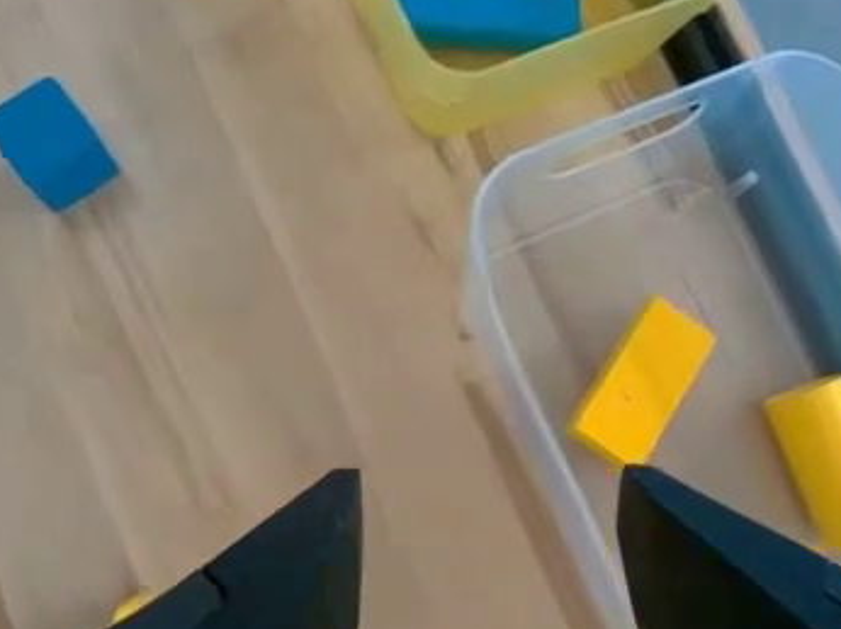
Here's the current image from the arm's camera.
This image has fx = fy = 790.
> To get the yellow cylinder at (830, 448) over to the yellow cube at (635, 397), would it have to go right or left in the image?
left
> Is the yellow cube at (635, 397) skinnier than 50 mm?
yes
